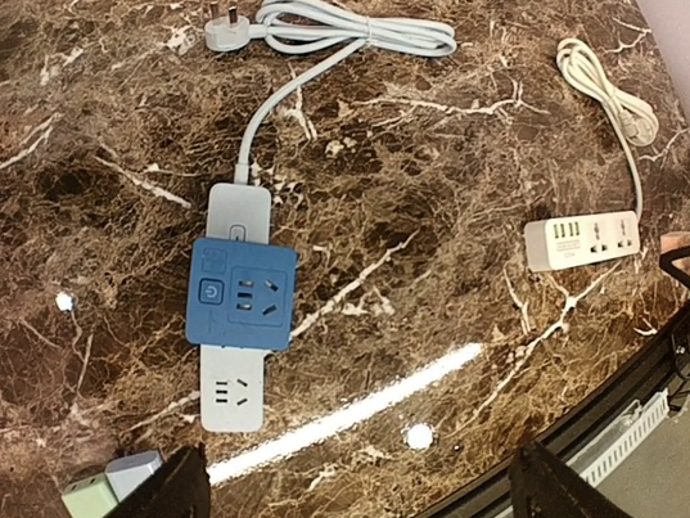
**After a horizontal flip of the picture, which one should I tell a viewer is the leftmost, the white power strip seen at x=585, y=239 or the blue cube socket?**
the white power strip

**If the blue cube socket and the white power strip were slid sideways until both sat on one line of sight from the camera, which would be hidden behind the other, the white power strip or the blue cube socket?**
the white power strip

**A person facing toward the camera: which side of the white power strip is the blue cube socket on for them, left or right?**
right

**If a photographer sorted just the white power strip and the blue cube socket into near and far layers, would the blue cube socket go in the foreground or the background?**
the foreground

